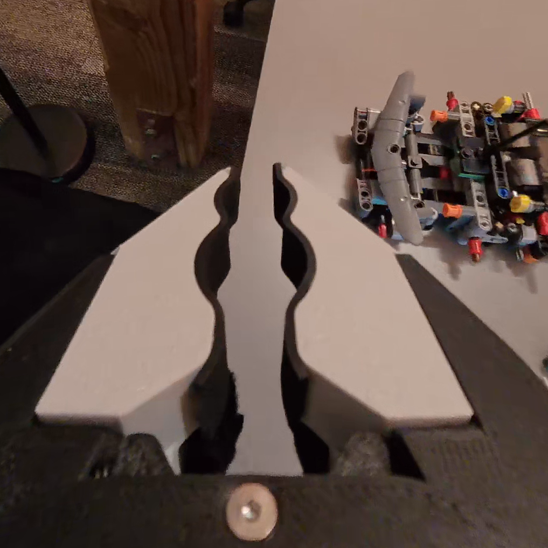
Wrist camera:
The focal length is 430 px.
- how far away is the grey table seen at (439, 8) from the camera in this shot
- ~32.0 cm
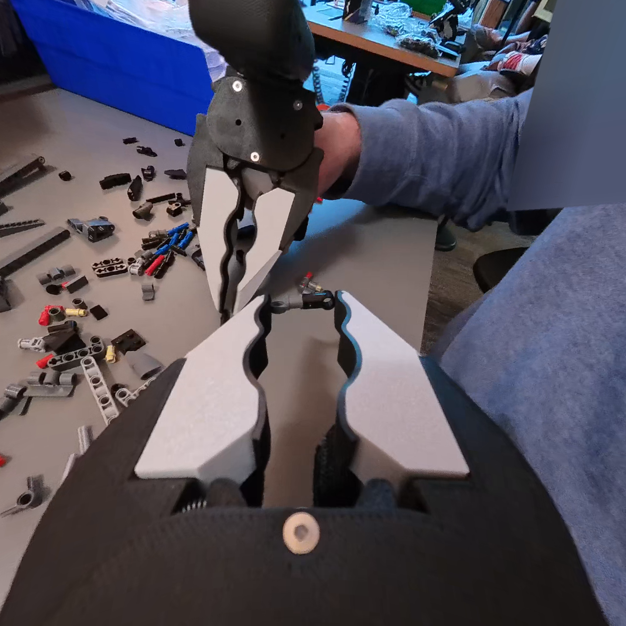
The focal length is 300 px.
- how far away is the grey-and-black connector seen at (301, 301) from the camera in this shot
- ~14.2 cm
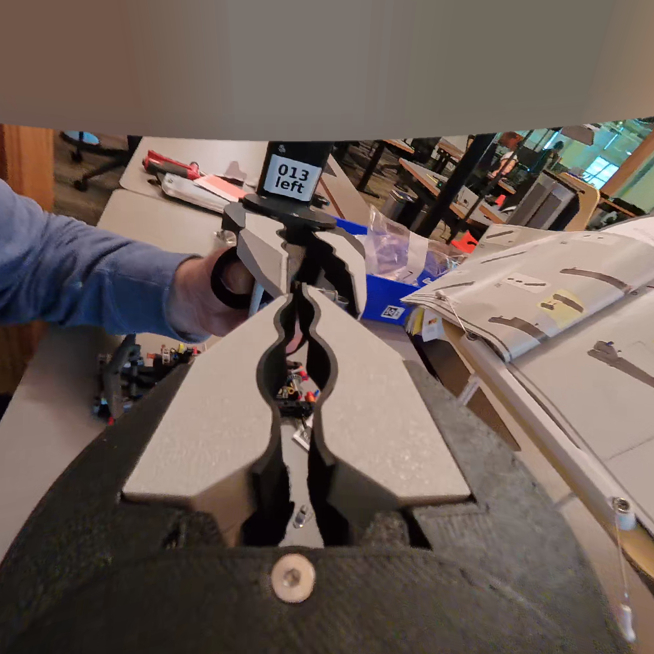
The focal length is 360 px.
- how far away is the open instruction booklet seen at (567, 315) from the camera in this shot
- ~39.7 cm
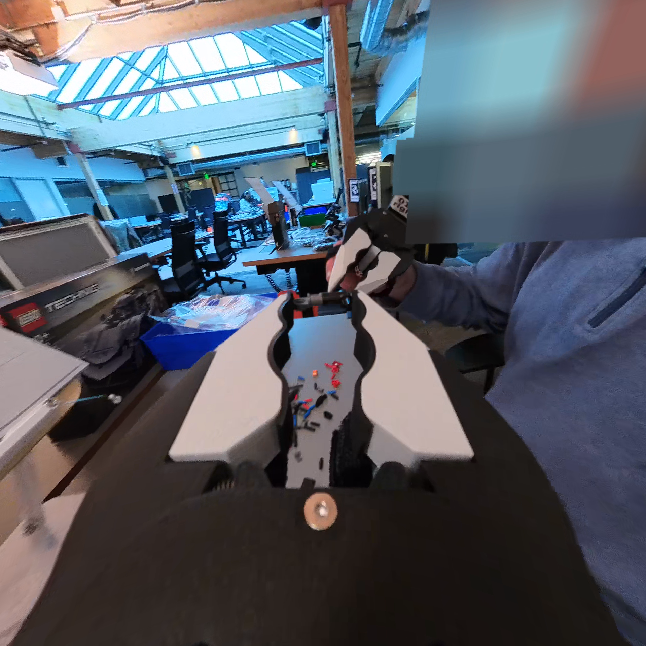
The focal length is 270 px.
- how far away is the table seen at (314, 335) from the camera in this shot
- ~73.4 cm
